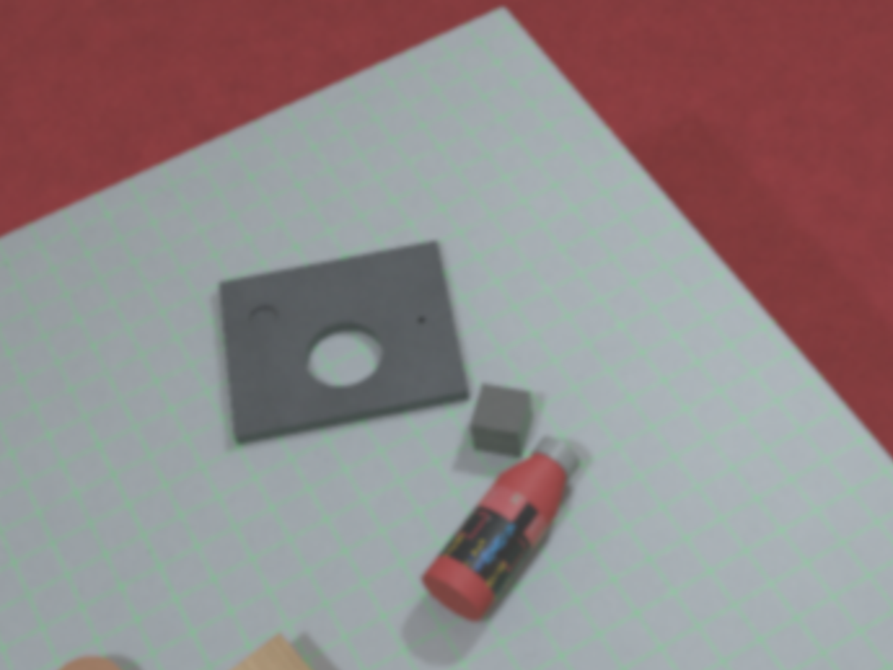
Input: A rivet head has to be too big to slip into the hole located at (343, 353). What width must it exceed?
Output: about 5.3cm
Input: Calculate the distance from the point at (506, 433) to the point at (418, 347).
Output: about 10.4cm
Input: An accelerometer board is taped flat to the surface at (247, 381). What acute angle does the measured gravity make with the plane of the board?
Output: about 90 degrees
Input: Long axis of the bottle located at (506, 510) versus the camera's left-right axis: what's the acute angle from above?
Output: about 54 degrees
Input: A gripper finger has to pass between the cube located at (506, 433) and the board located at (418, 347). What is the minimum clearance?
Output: about 1.3cm
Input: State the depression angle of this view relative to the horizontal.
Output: about 54 degrees
